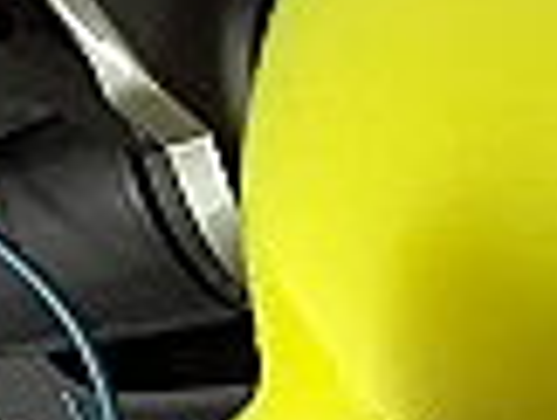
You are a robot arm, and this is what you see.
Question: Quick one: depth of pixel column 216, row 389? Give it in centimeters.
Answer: 28.5 cm

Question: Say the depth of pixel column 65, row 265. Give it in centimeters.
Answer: 20.3 cm

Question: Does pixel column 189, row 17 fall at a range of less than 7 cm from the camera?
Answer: nope

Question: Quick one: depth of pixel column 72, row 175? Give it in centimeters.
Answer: 19.1 cm

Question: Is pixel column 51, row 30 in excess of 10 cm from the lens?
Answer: yep

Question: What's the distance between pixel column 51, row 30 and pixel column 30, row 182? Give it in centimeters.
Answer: 6.5 cm

